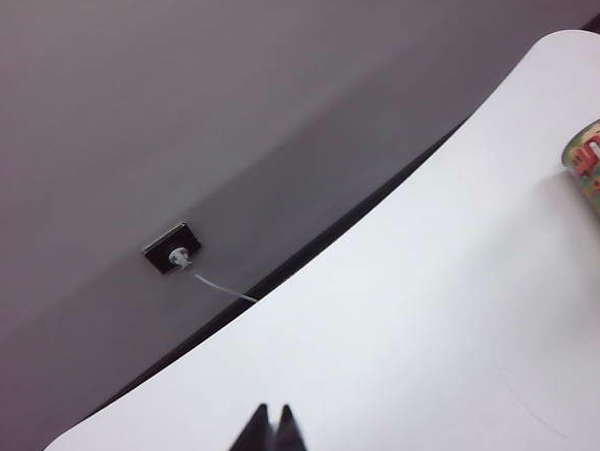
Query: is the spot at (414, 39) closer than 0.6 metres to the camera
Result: no
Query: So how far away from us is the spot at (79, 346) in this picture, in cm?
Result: approx. 85.1 centimetres
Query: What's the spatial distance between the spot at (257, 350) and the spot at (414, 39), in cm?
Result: approx. 72.6 centimetres
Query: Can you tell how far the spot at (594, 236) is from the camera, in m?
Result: approx. 0.398 metres
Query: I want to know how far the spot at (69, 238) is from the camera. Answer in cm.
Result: approx. 69.7 centimetres
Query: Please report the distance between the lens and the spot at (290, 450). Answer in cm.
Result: approx. 8.1 centimetres
